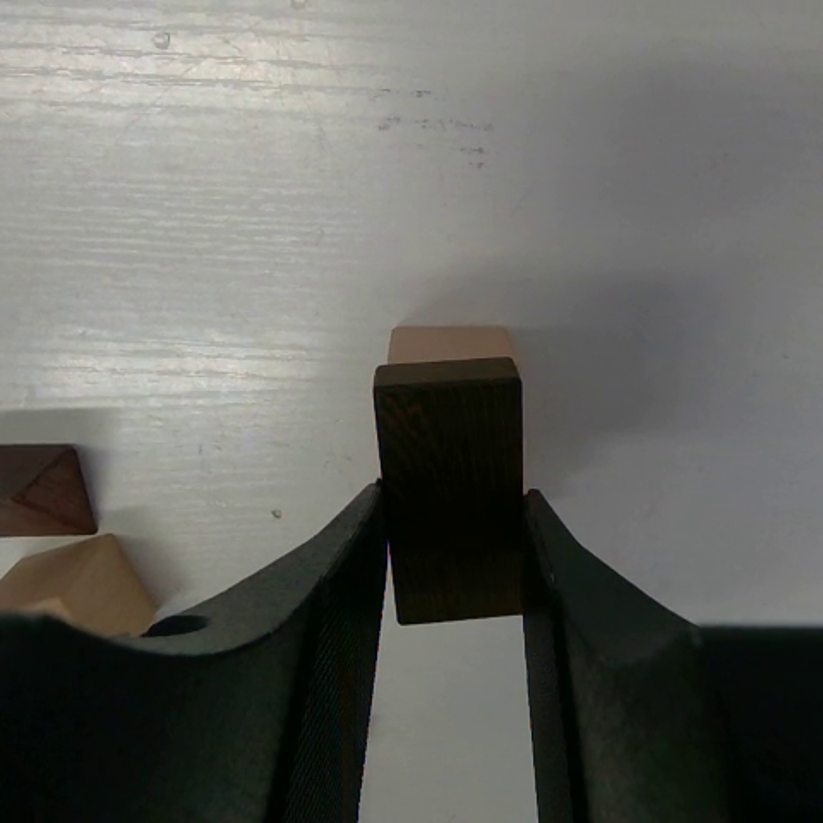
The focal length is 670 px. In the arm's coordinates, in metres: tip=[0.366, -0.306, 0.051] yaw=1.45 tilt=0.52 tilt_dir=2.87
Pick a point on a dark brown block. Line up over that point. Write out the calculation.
Dark brown block: pixel (451, 486)
Spot straight below the gripper: (454, 495)
Offset right in the picture ≈ -0.001 m
Offset up in the picture ≈ 0.006 m
Picture right, in the arm's axes = (cos(yaw), sin(yaw)) = (cos(1.45), sin(1.45)) = (0.121, 0.993)
Picture up, in the arm's axes = (-sin(yaw), cos(yaw)) = (-0.993, 0.121)
Move = offset right × picture right + offset up × picture up = -0.001 × (0.121, 0.993) + 0.006 × (-0.993, 0.121) = (-0.006, 0.000) m
Target = tip + move = (0.366, -0.306) + (-0.006, 0.000) = (0.360, -0.306) m
Length of the move = √((-0.006)² + 0.000²) = 0.006 m
Lined up before moving (within 0.02 m)? 0.006 < 0.02, so yes
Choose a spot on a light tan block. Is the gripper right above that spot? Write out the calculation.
Light tan block: pixel (451, 343)
Spot straight below the gripper: (454, 495)
Offset right in the picture ≈ 0.001 m
Offset up in the picture ≈ 0.028 m
Picture right, in the arm's axes = (cos(yaw), sin(yaw)) = (cos(1.45), sin(1.45)) = (0.121, 0.993)
Picture up, in the arm's axes = (-sin(yaw), cos(yaw)) = (-0.993, 0.121)
Move = offset right × picture right + offset up × picture up = 0.001 × (0.121, 0.993) + 0.028 × (-0.993, 0.121) = (-0.028, 0.004) m
Target = tip + move = (0.366, -0.306) + (-0.028, 0.004) = (0.338, -0.302) m
Length of the move = √((-0.028)² + 0.004²) = 0.028 m
Lined up (within 0.02 m)? 0.028 ≥ 0.02, so no
